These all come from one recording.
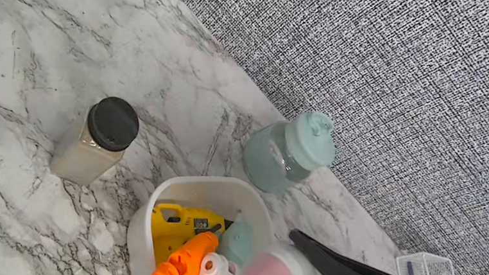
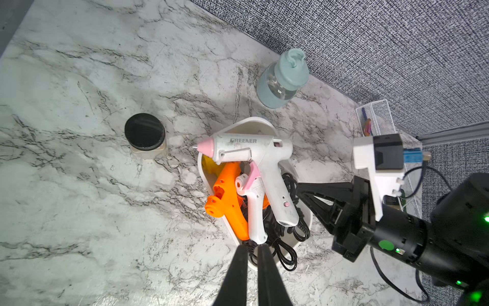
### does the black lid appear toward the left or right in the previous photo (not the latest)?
left

